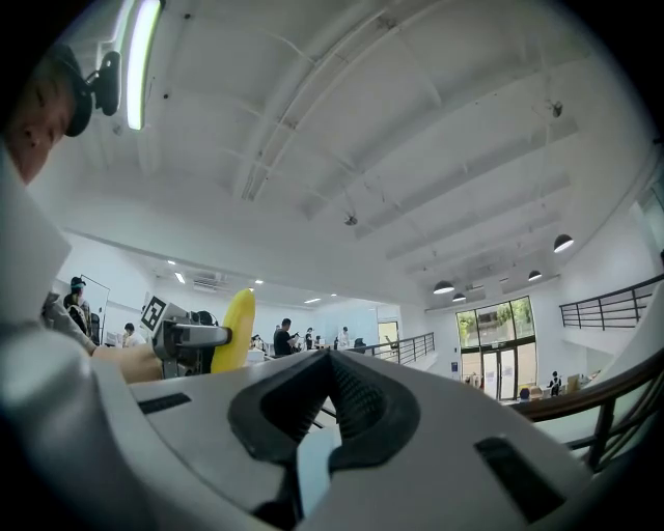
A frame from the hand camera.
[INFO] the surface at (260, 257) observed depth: 2.357 m.
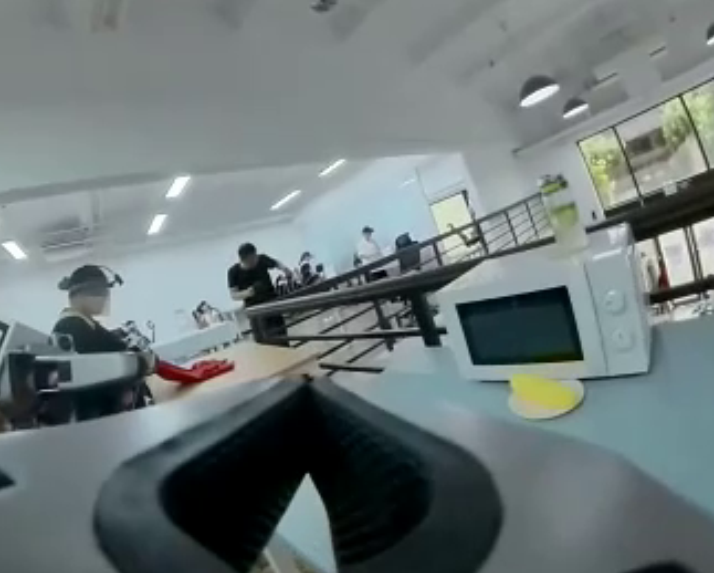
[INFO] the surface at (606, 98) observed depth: 5.288 m.
